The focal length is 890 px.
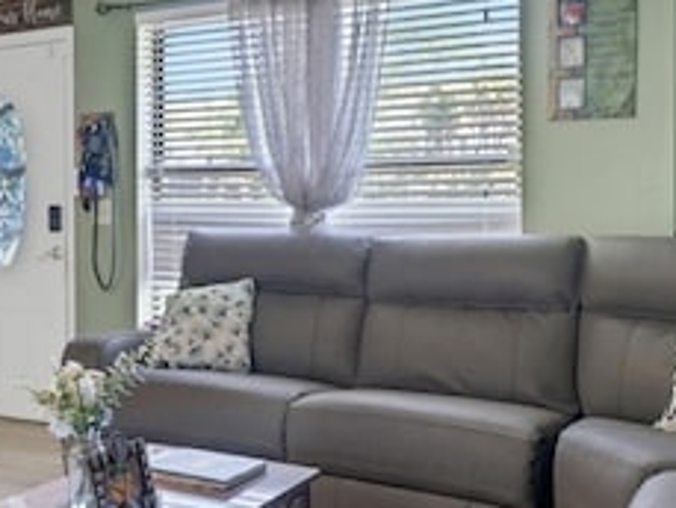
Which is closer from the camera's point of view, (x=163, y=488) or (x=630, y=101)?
(x=163, y=488)

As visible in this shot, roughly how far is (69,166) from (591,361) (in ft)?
9.55

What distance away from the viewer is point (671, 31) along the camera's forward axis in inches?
138

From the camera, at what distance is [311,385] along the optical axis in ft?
11.1

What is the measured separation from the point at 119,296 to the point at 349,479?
205 centimetres

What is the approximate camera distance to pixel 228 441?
318cm

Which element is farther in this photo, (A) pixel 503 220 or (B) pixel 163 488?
(A) pixel 503 220

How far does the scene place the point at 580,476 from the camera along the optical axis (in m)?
2.66

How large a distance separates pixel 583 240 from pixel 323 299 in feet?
3.41

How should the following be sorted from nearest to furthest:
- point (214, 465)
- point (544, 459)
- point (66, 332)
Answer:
point (214, 465)
point (544, 459)
point (66, 332)

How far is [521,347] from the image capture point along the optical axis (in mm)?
3284

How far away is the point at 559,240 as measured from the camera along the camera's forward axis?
11.1 feet

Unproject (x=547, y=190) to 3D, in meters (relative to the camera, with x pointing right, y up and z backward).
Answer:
(0.83, 0.25, -3.74)

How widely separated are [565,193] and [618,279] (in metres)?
0.59

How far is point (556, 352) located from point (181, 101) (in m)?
2.26

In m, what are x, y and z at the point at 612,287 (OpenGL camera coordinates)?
(0.94, -0.13, -3.23)

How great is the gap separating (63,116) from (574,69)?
2.62 m

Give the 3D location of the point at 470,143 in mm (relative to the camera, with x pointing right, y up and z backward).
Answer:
(548, 465, -3891)

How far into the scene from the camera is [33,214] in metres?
4.80

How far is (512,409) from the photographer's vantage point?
307 cm

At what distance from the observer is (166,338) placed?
3.65 metres

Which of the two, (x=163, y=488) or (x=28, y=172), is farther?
(x=28, y=172)

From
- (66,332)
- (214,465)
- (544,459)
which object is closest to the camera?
(214,465)
